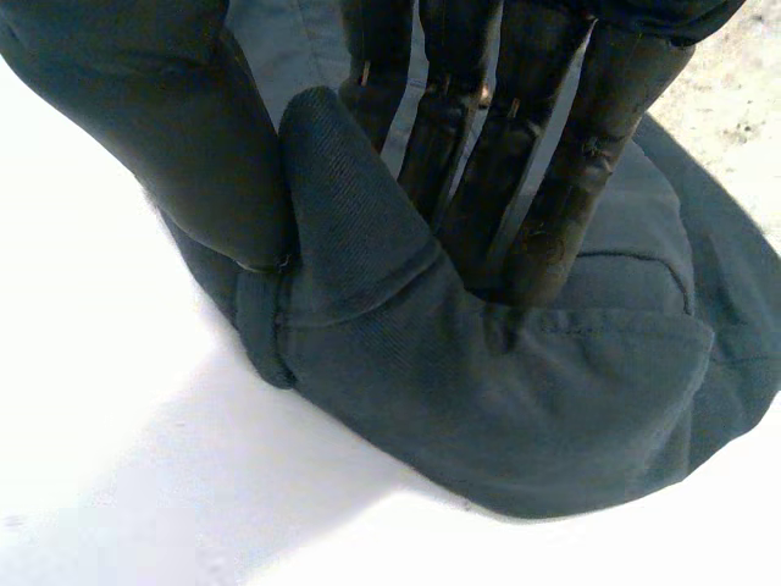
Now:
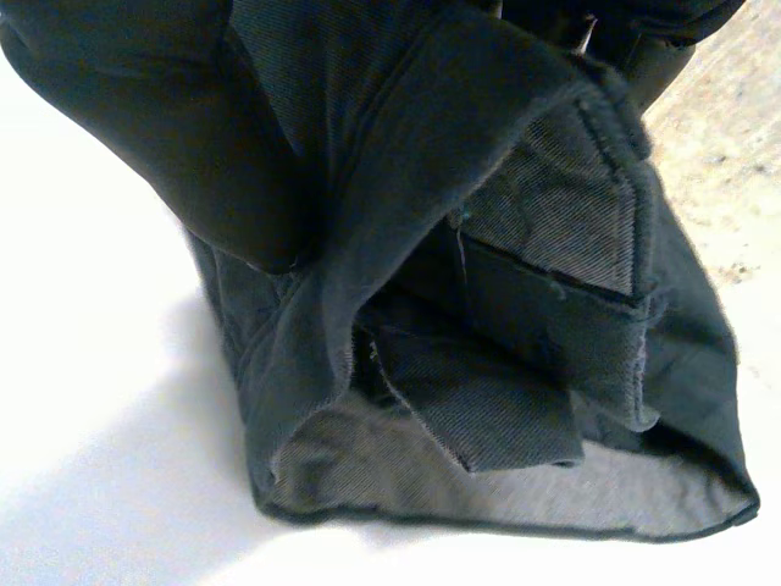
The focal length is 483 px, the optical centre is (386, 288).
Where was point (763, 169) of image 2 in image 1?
[762, 17]
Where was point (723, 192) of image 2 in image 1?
[722, 50]
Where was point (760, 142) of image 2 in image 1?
out of view
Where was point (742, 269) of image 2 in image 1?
[747, 127]
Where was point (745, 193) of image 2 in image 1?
[745, 47]
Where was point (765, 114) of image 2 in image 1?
out of view
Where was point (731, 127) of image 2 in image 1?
out of view
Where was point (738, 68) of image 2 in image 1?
out of view
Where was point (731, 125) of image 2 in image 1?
out of view
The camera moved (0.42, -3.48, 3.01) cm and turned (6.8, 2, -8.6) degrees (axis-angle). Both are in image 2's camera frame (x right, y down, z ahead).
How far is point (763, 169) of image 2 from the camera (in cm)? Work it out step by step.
Same point in image 1: (762, 17)
Lens distortion: small
Without the rotation = (762, 17) rotated by (-6.8, -2, 8.6) degrees = (747, 146)
Parallax in y = 146 − 169 = -23 px
Pixels from centre = 146 − 288 = -142 px
Depth = (focal length × move down − pixels from centre × move ahead) ÷ parallax = (483 × (-3.48) − (-142) × 3.01) ÷ (-23) = (-1680.84 − (-427.42)) ÷ (-23) = -1253.42 ÷ (-23) = 54.5 cm
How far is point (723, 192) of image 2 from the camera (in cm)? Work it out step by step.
Same point in image 1: (722, 50)
Lens distortion: small
Without the rotation = (722, 50) rotated by (-6.8, -2, 8.6) degrees = (709, 169)
Parallax in y = 169 − 192 = -23 px
Pixels from centre = 169 − 288 = -119 px
Depth = (focal length × move down − pixels from centre × move ahead) ÷ parallax = (483 × (-3.48) − (-119) × 3.01) ÷ (-23) = (-1680.84 − (-358.19)) ÷ (-23) = -1322.65 ÷ (-23) = 57.5 cm
